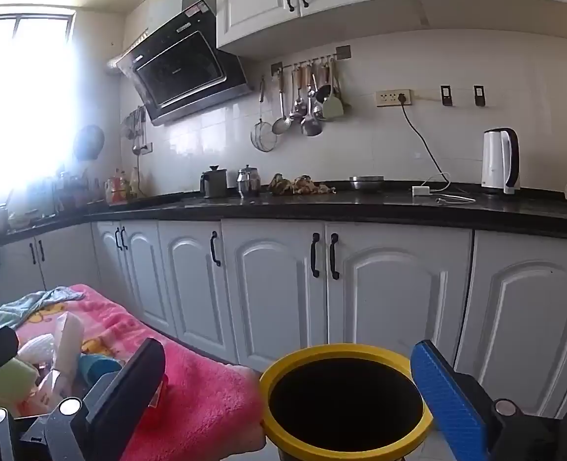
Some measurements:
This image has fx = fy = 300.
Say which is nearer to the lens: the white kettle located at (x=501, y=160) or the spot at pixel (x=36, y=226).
the white kettle located at (x=501, y=160)
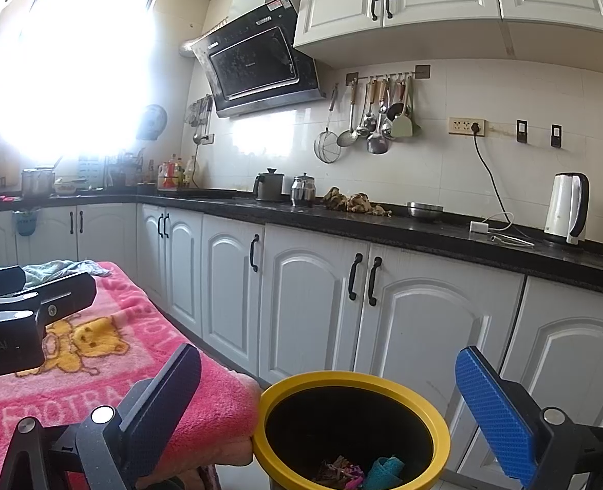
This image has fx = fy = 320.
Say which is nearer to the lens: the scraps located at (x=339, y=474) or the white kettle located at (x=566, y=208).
the scraps
